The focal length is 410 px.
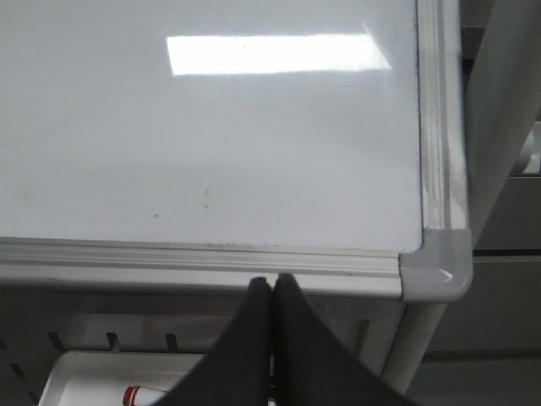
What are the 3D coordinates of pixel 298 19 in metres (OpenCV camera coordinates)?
(0.012, -0.085, 0.202)

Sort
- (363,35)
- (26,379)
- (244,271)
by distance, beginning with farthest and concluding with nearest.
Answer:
(26,379) → (363,35) → (244,271)

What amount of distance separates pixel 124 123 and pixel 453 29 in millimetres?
160

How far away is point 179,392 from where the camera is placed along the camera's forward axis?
64 mm

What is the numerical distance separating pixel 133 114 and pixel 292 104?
7.4cm

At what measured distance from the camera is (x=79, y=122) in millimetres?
190

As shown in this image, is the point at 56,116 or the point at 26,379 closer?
the point at 56,116

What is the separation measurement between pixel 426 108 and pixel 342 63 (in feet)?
0.147

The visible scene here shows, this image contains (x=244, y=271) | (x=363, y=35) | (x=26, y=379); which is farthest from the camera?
(x=26, y=379)

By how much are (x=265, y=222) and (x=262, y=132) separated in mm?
42

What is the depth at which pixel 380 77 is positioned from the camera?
0.648ft

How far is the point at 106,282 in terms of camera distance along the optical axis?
17.7 centimetres

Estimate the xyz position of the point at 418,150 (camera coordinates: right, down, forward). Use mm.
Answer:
(67, -20, 191)

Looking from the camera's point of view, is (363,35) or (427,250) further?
(363,35)

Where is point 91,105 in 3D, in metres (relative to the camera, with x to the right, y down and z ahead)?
(-0.084, -0.041, 0.192)

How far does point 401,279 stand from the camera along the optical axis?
17.7 cm

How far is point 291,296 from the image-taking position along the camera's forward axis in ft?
0.322

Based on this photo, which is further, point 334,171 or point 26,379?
point 26,379

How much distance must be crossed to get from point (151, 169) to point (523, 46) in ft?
0.508

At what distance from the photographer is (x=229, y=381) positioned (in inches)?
2.63

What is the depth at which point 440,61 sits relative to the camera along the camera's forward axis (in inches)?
7.70

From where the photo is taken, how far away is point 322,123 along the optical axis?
193 millimetres

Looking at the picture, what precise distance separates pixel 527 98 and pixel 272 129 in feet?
0.337
